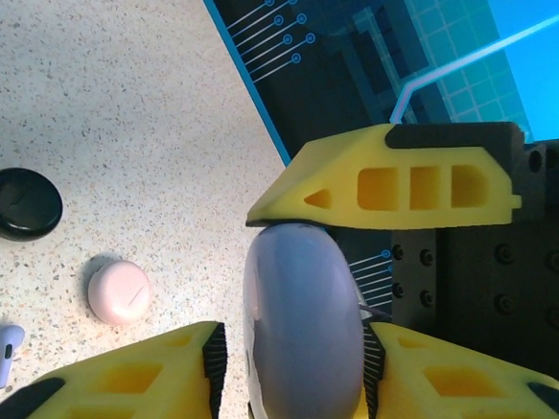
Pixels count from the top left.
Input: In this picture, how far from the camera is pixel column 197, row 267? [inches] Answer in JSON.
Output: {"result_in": 15.4}
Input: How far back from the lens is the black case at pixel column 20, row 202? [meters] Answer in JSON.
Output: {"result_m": 0.238}
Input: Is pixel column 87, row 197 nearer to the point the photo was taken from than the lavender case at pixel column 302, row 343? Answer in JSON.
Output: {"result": false}
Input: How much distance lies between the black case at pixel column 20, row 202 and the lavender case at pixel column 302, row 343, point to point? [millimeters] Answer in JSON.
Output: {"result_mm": 241}
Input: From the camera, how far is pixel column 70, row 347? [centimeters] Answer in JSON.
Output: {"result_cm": 25.3}
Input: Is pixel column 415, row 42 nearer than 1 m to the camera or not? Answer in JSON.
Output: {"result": true}
